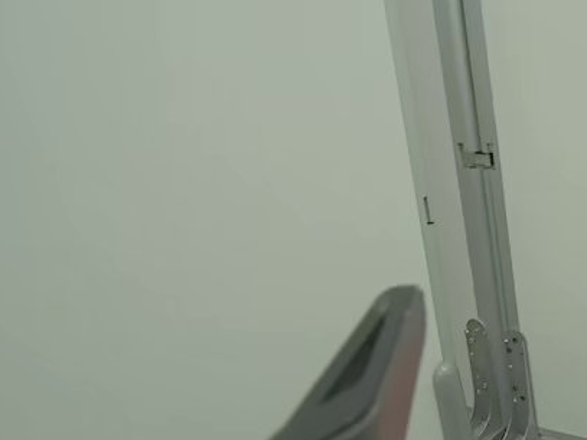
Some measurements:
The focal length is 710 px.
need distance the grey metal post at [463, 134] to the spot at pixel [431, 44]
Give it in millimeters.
120
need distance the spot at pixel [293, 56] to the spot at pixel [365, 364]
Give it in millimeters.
625
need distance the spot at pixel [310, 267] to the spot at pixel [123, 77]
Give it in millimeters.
238
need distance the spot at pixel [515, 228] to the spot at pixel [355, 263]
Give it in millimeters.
259
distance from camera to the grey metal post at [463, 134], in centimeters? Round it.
90
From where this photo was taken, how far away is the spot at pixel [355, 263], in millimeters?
757
